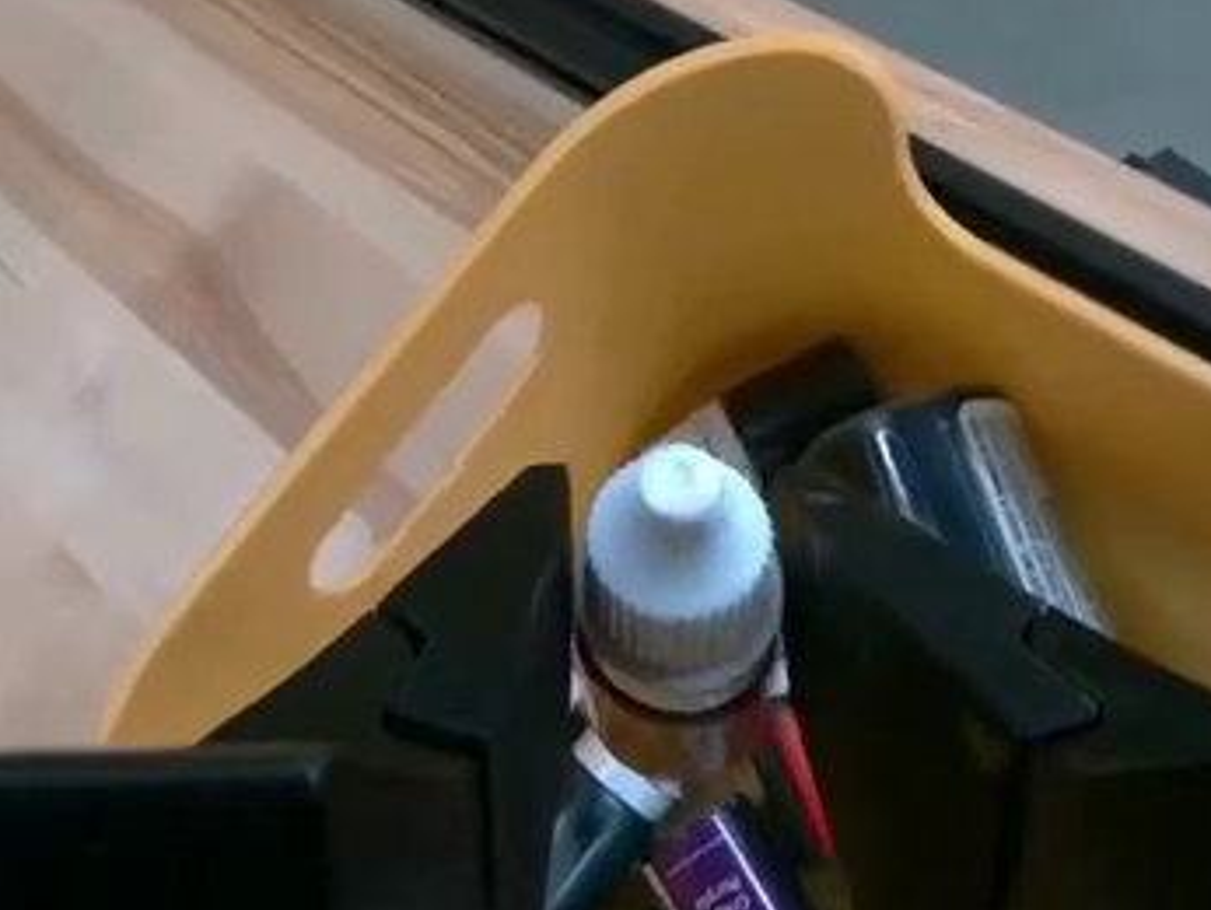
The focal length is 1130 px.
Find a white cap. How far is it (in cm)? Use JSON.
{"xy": [684, 572], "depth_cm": 8.7}
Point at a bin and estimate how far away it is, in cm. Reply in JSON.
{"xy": [722, 229], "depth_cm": 16.3}
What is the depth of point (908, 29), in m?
1.252
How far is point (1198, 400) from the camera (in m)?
0.146
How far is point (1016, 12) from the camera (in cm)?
123.0
